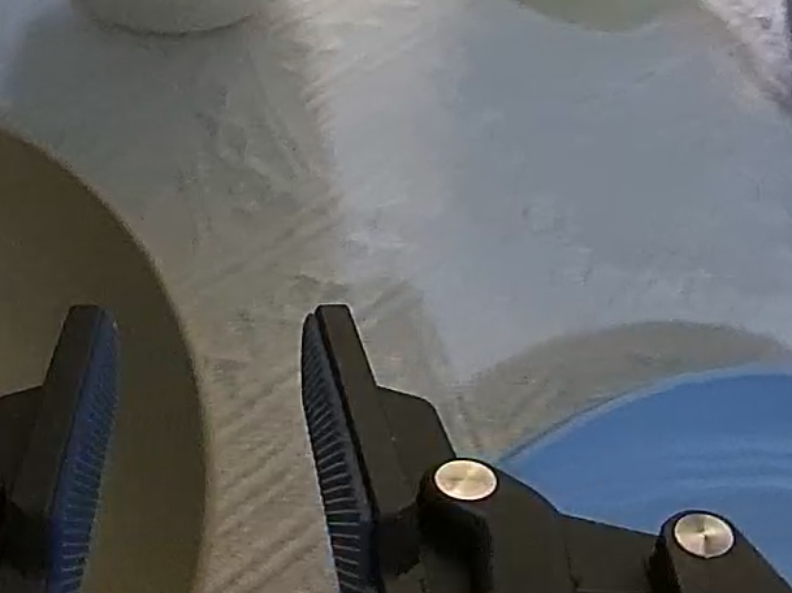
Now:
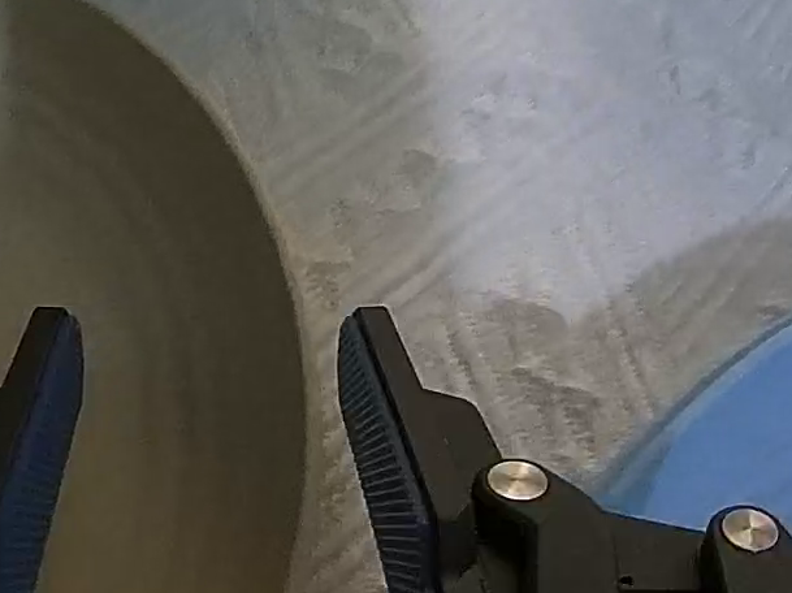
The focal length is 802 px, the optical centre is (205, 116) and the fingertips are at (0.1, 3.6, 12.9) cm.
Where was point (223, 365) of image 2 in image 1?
[145, 437]
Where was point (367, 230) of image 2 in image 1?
[263, 336]
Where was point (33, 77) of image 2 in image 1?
out of view
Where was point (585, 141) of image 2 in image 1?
[444, 266]
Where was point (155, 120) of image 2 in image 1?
[95, 248]
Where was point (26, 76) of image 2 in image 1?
out of view
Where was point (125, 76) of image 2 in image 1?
[71, 213]
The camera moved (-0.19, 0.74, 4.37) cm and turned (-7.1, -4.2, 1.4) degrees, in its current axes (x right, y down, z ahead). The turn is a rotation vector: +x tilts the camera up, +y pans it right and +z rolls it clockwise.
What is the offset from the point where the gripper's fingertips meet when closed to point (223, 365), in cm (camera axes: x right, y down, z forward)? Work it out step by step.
In image 1: (145, 437)
Lens distortion: too large to triangulate
Depth by eye ~ 12.4 cm
Right of the camera ~ 0.3 cm
Down from the camera ~ 4.0 cm
Offset = (right, down, depth) - fingertips = (0.3, 4.0, 12.4) - (0.1, 3.6, 12.9) = (0.2, 0.4, -0.5) cm
Between the fingers? yes
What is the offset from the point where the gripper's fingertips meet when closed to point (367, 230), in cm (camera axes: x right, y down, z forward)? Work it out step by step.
In image 1: (263, 336)
Lens distortion: small
Corrected for the turn = (263, 336) rotated by (7.1, 4.2, -1.4) degrees = (324, 231)
Parallax in x = 324 - 367 = -43 px
Pixels from centre = 324 - 205 = 119 px
Depth = (focal length * move right - pixels from centre * move ahead) / parallax = (802 * (-0.19) - 119 * 4.37) / (-43) = (-152.38 - 520.03) / (-43) = -672.41 / (-43) = 15.6 cm
Right of the camera = (x - centre x) * depth / focal length = (367 - 205) * 15.6 / 802 = 3.2 cm
Down from the camera = (y - centre y) * depth / focal length = (230 - 116) * 15.6 / 802 = 2.2 cm
Offset = (right, down, depth) - fingertips = (3.2, 2.2, 15.6) - (0.1, 3.6, 12.9) = (3.1, -1.4, 2.7) cm
Between the fingers? no
